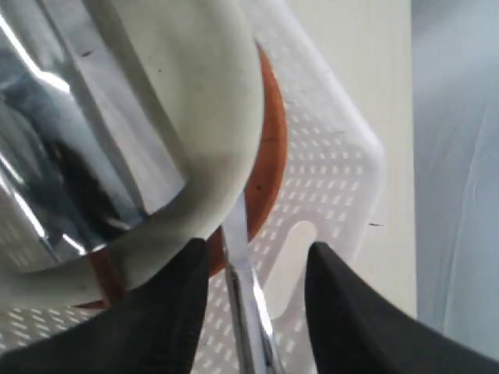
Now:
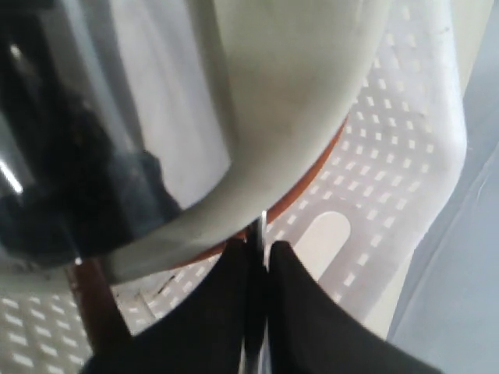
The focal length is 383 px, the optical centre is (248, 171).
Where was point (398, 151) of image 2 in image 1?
[339, 163]
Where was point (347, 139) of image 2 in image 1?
[302, 164]
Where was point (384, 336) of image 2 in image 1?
hidden
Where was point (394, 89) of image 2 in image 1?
[316, 119]
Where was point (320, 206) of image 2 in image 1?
[292, 220]
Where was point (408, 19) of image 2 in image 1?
[301, 71]
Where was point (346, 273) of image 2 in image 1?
hidden
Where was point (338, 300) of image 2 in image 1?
hidden
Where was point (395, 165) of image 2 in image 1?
[339, 174]
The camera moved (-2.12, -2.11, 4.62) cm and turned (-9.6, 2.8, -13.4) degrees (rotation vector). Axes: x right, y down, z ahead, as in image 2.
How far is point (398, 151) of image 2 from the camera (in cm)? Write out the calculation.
In image 1: (339, 163)
Lens distortion: small
Without the rotation = (339, 163) rotated by (9.6, -2.8, 13.4) degrees = (327, 118)
Parallax in x = 327 − 398 = -71 px
Pixels from centre = 327 − 248 = 79 px
Depth = (focal length × move right − pixels from centre × move ahead) ÷ parallax = (383 × (-2.12) − 79 × 4.62) ÷ (-71) = (-811.96 − 364.98) ÷ (-71) = -1176.94 ÷ (-71) = 16.6 cm
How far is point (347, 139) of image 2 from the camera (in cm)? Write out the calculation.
In image 1: (302, 164)
Lens distortion: small
Without the rotation = (302, 164) rotated by (9.6, -2.8, 13.4) degrees = (291, 111)
Parallax in x = 291 − 347 = -56 px
Pixels from centre = 291 − 248 = 43 px
Depth = (focal length × move right − pixels from centre × move ahead) ÷ parallax = (383 × (-2.12) − 43 × 4.62) ÷ (-56) = (-811.96 − 198.66) ÷ (-56) = -1010.62 ÷ (-56) = 18.0 cm
